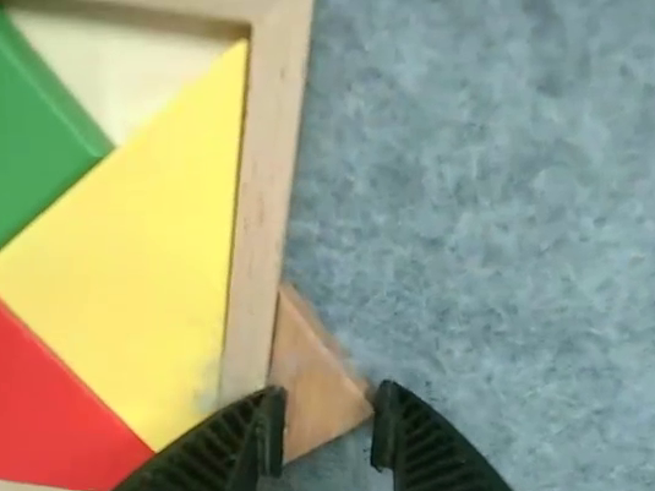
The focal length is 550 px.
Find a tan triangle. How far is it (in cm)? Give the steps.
Position in the image: (310, 381)
Edges: (304, 300), (330, 440)
Size in pixels = √((330 - 304)² + (440 - 300)²) = 142 px
Actual size ≈ 3.3 cm
Distance = focal length · actual size / size in pixels = 550 · 3.3 / 142 = 12.8 cm
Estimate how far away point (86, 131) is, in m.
0.101
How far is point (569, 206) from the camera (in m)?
0.109
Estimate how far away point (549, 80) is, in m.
0.101
